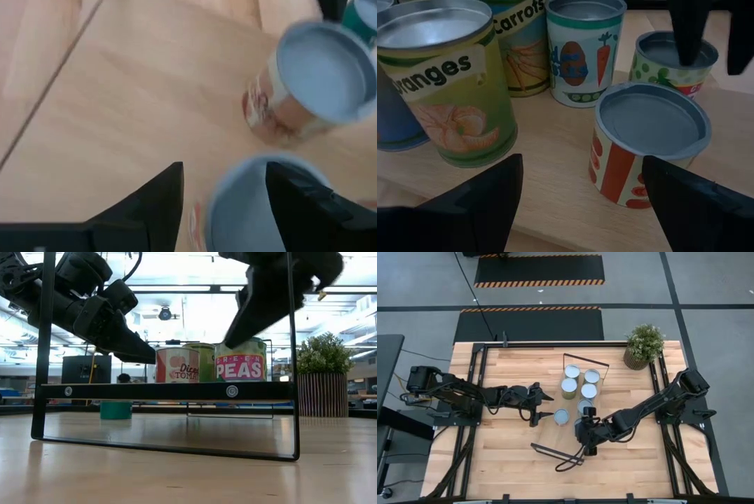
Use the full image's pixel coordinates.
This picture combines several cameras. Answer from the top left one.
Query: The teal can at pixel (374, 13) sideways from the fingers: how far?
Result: Roughly 17.8 cm to the right for the teal can at pixel (374, 13).
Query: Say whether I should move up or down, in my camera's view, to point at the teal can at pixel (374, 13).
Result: It has to go up to point at the teal can at pixel (374, 13).
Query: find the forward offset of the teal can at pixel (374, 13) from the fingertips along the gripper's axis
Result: Roughly 20.3 cm ahead of the tips.
